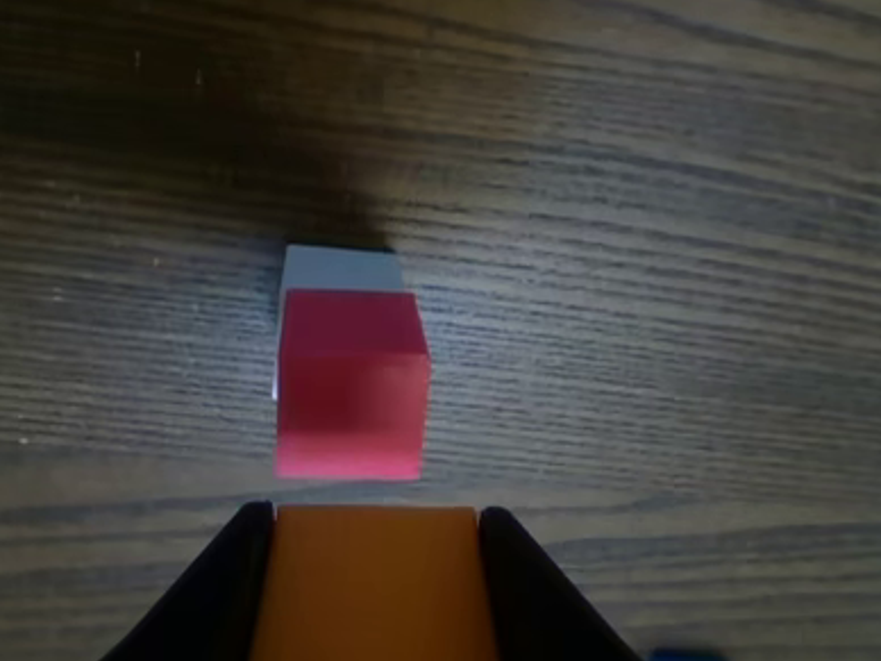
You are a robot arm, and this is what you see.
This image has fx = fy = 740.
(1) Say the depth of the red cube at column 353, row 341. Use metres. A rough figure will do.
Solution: About 0.13 m.
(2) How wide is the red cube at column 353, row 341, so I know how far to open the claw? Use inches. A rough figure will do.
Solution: My estimate is 1 in.
